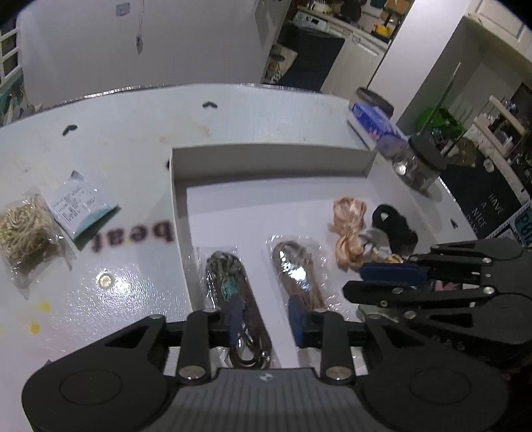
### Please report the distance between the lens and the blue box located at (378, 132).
That's 41.4 centimetres.

